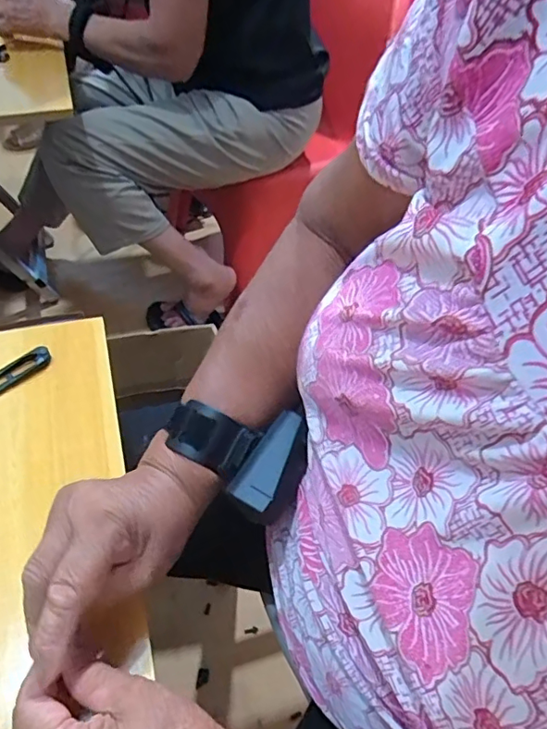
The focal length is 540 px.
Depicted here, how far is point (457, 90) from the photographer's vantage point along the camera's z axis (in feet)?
0.736

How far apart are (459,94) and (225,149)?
0.802 metres

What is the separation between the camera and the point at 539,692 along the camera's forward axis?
0.555 ft

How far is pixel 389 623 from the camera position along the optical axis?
0.227 metres

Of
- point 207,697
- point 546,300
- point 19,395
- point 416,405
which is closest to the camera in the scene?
point 546,300

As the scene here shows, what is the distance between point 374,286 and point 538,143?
81 millimetres

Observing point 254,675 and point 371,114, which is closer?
point 371,114

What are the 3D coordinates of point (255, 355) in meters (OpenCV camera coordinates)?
(-0.014, -0.003, 0.357)

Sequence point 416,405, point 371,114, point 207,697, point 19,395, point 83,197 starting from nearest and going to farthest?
point 416,405 < point 371,114 < point 19,395 < point 207,697 < point 83,197

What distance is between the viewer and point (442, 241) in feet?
0.710

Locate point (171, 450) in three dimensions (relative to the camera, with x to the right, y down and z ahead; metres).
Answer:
(-0.067, 0.058, 0.337)

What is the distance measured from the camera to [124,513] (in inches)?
11.13

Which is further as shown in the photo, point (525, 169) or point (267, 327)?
point (267, 327)

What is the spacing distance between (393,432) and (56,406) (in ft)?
0.968

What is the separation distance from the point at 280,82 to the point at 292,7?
0.103 metres

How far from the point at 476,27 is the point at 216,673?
0.781 m

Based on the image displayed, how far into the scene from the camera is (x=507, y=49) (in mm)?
213

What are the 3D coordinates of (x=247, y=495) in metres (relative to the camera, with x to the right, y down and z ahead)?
(-0.017, 0.081, 0.318)

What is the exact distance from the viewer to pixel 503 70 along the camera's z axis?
8.51 inches

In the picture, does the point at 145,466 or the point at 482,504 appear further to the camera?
the point at 145,466

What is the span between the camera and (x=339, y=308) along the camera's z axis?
0.897ft

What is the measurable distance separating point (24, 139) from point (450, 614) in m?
1.799

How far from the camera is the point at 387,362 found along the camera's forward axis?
0.232 meters
